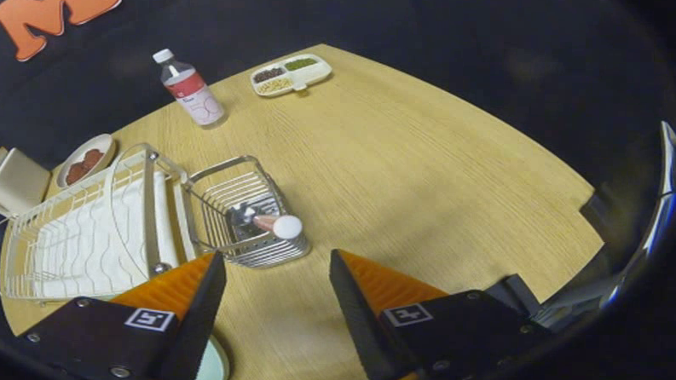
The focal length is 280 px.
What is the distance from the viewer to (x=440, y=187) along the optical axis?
275mm

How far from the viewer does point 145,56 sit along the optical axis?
0.46 metres

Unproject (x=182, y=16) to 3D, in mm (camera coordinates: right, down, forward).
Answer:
(-325, -449, 437)

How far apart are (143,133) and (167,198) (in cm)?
26.4

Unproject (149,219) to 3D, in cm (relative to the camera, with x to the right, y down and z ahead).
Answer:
(-17.0, 3.6, 21.5)

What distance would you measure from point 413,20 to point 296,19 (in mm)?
367

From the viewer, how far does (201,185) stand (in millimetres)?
338

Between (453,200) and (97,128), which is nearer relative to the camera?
(453,200)

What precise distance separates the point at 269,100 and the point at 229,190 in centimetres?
21.9

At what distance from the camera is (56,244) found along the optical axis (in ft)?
0.93

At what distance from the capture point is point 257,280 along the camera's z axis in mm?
243

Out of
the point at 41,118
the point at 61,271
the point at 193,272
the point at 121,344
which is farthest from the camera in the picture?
the point at 41,118

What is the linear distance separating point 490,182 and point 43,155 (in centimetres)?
100.1

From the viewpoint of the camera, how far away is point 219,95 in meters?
0.51

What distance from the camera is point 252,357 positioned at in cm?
19.2

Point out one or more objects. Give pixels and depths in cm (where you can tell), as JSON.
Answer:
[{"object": "wooden table", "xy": [395, 185], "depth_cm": 28.8}, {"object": "wire basket", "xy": [246, 210]}, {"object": "spoon", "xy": [277, 225]}, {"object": "white wire dish rack", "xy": [96, 236]}, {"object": "red label", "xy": [190, 89], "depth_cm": 34.3}, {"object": "pale green plate", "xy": [216, 365], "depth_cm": 17.8}]

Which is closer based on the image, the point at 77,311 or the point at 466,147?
the point at 77,311

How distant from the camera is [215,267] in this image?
0.408 ft
